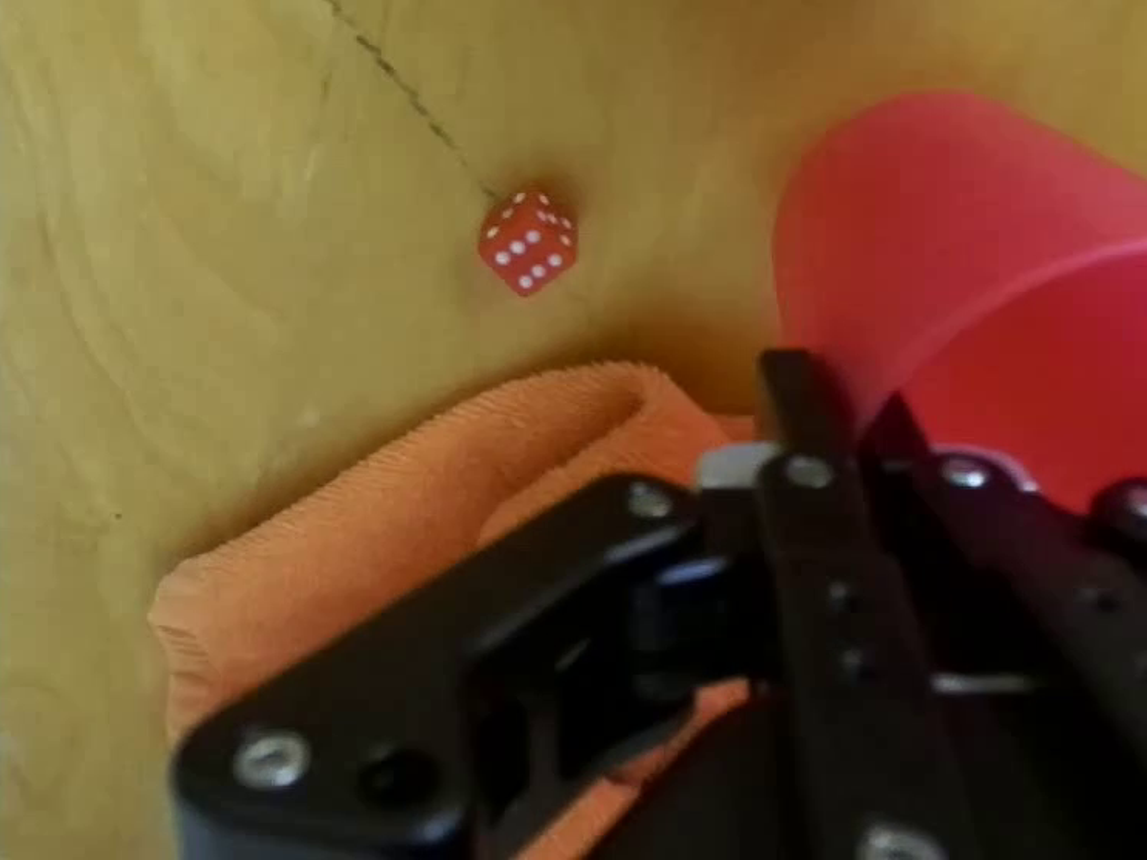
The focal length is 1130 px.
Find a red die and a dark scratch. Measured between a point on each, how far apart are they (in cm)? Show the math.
Red die: at (528, 240), depth: about 22.9 cm
Dark scratch: at (380, 59), depth: about 22.3 cm
Gap across the image: about 4.5 cm
Depth gap = 22.9 - 22.3 = 0.6 cm
Total distance = sqrt(gap across the image^2 + depth gap^2) = sqrt(4.5^2 + 0.6^2) = 4.5 cm
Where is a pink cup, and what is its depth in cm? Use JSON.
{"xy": [976, 195], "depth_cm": 16.2}
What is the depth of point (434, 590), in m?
0.105
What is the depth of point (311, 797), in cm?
8.1
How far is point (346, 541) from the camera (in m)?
0.275
